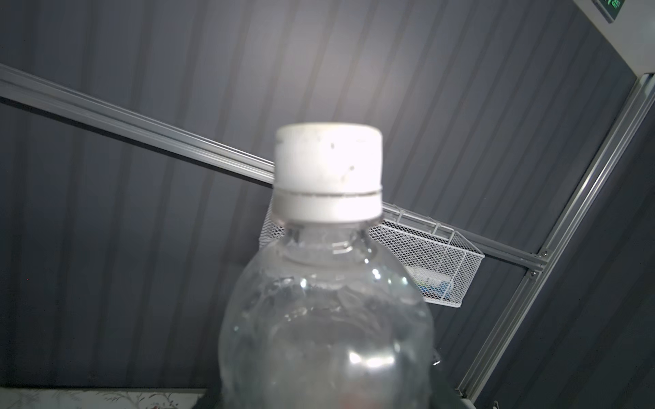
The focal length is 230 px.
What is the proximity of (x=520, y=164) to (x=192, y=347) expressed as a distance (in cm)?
81.3

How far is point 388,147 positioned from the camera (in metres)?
0.440

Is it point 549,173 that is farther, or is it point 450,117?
point 549,173

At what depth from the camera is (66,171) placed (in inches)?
12.84

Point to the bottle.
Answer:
[326,319]

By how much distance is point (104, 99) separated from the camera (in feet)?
1.035

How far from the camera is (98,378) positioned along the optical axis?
43.2cm

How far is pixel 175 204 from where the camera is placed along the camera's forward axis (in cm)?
37.6

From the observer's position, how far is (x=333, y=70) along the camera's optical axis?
0.374 m

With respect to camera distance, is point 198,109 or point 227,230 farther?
point 227,230

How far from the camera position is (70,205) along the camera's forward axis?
33.9 centimetres

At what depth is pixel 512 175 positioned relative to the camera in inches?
21.39

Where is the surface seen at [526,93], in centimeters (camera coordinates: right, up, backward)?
(41.8, 21.9, -48.2)

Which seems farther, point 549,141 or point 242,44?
point 549,141

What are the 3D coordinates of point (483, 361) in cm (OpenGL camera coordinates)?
(49.9, -47.0, -73.4)

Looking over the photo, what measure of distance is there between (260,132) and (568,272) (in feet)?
2.769

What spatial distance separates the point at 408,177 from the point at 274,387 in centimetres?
46.1

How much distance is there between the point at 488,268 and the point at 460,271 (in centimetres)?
30.0
